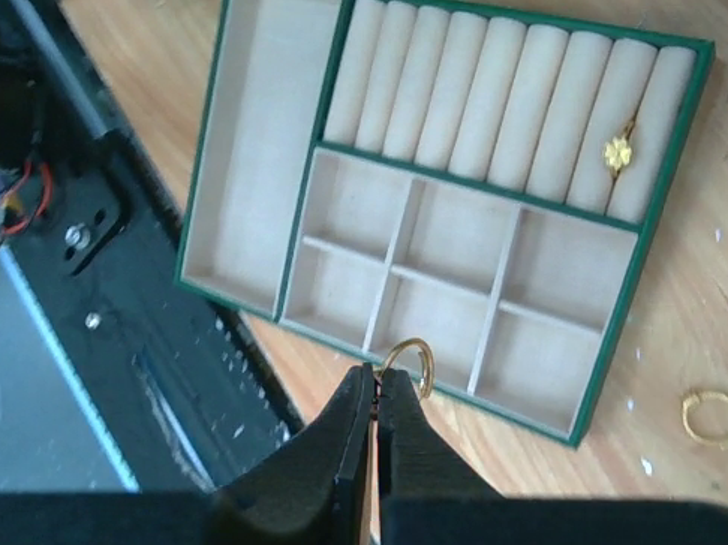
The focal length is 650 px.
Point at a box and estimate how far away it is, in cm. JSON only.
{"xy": [414, 207], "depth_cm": 28.2}
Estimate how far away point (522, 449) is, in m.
0.284
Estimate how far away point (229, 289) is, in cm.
32.6
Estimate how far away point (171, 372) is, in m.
0.370
